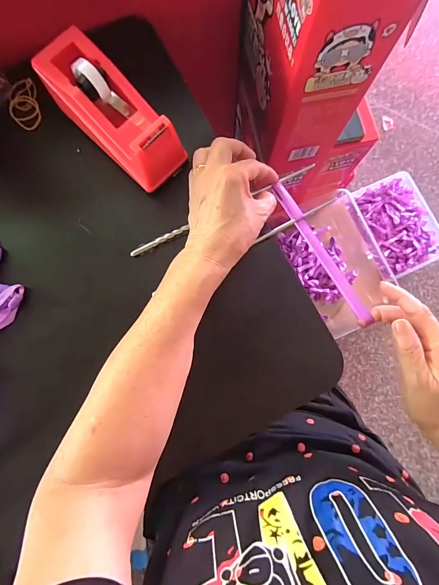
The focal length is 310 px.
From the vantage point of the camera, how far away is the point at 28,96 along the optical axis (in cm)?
36.9

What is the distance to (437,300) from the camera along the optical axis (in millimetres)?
1111

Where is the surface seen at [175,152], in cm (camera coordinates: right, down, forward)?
(-4.6, -14.4, 32.1)

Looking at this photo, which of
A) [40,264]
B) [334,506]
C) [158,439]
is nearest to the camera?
[334,506]

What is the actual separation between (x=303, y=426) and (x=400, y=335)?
20.0 centimetres

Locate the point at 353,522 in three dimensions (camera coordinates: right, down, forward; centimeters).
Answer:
(9.8, 17.0, 22.9)

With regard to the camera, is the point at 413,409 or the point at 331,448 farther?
the point at 331,448

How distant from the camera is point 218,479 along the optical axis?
0.344m

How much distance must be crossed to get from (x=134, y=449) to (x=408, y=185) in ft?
3.781

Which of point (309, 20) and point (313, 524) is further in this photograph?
point (309, 20)

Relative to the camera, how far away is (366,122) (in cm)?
54.0

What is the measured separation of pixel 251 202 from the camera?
0.981 feet

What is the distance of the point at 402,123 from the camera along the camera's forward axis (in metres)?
1.248

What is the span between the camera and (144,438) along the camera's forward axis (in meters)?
0.258

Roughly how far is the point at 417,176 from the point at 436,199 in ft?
0.373

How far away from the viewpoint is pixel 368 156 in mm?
1210

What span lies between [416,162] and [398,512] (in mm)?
1337

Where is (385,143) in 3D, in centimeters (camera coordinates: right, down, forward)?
(65.1, -58.8, 122.6)

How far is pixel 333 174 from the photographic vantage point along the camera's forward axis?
2.319 ft

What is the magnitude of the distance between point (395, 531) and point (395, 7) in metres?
0.430

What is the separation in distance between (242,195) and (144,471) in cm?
25.9

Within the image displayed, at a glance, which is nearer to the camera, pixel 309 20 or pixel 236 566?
pixel 236 566

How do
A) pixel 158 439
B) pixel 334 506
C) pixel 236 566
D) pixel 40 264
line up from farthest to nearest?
pixel 40 264 → pixel 158 439 → pixel 334 506 → pixel 236 566
